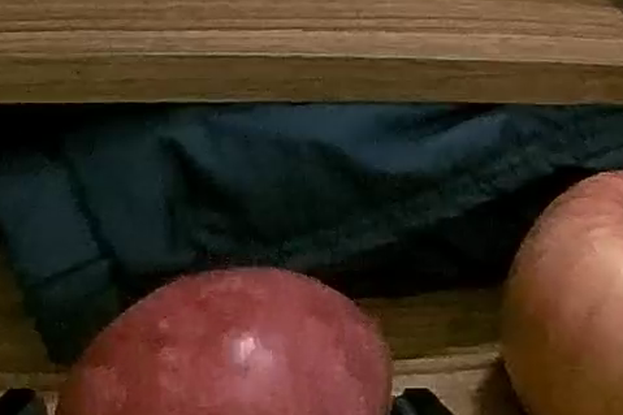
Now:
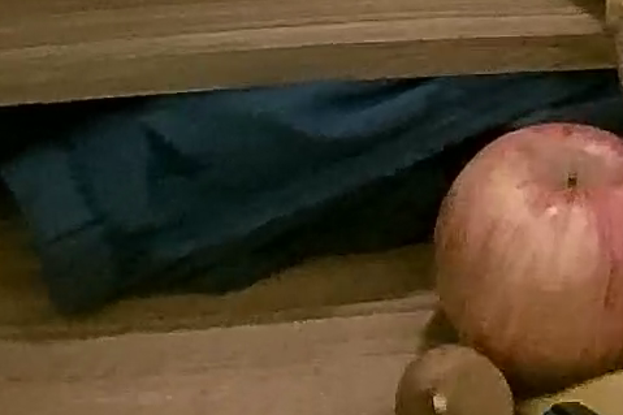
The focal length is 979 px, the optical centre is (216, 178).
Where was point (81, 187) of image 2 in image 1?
[83, 212]
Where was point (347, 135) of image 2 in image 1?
[410, 169]
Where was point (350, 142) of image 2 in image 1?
[411, 176]
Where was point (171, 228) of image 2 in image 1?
[190, 267]
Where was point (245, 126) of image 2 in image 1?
[291, 150]
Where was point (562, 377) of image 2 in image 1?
out of view
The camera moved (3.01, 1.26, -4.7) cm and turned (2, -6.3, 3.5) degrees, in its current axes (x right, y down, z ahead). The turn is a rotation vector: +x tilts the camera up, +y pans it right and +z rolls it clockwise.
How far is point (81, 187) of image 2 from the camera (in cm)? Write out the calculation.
In image 1: (83, 212)
Lens distortion: small
With the camera's turn undone = (83, 212) rotated by (-2, 6.3, -3.5) degrees = (195, 251)
Parallax in x = 195 - 81 = 114 px
Pixels from centre = 195 - 216 = -21 px
Depth = (focal length × move right - pixels from centre × move ahead) / parallax = (979 × 3.01 - (-21) × (-4.7)) / 114 = (2946.79 - 98.7) / 114 = 2848.09 / 114 = 25.0 cm
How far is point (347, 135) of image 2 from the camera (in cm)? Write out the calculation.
In image 1: (410, 169)
Lens distortion: small
With the camera's turn undone = (410, 169) rotated by (-2, 6.3, -3.5) degrees = (525, 188)
Parallax in x = 525 - 347 = 178 px
Pixels from centre = 525 - 216 = 309 px
Depth = (focal length × move right - pixels from centre × move ahead) / parallax = (979 × 3.01 - 309 × (-4.7)) / 178 = (2946.79 - (-1452.3)) / 178 = 4399.09 / 178 = 24.7 cm
